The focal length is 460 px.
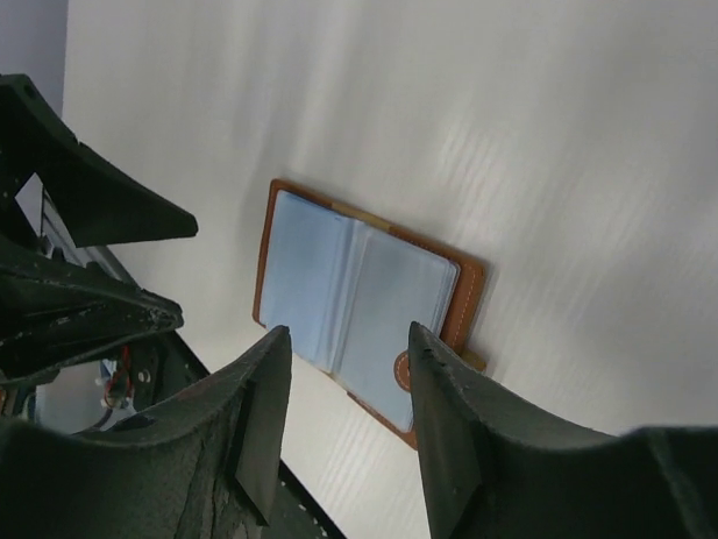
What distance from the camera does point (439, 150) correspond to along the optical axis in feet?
0.716

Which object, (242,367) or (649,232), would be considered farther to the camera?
(649,232)

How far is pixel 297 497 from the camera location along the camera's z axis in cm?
31.9

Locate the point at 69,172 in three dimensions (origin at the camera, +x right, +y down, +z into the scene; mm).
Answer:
(-165, -55, 258)

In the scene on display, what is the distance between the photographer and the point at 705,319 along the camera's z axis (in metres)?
0.154

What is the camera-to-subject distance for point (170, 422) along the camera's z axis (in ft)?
0.241

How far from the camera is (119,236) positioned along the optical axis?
28.8cm

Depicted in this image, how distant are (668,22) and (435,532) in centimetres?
17.6

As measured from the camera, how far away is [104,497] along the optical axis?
4.4cm

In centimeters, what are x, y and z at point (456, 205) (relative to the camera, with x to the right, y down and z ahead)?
(4.6, -3.0, 21.5)

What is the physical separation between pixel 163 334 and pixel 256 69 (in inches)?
10.22

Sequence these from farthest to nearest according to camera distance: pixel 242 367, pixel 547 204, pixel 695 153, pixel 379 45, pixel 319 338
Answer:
1. pixel 319 338
2. pixel 379 45
3. pixel 547 204
4. pixel 695 153
5. pixel 242 367

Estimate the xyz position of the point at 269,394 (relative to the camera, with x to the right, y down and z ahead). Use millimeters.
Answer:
(-21, 30, 108)

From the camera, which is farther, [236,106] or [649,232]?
[236,106]

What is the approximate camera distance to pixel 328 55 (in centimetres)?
26.0

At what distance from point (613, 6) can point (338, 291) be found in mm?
179

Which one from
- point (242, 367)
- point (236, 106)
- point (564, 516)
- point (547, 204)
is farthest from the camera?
point (236, 106)

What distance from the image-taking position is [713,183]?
14.9 cm

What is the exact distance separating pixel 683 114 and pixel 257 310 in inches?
10.43

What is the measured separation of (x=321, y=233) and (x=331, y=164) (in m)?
0.041

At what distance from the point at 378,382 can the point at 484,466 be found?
0.187 metres

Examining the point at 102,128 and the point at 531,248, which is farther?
the point at 102,128

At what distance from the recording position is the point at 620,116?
165 millimetres
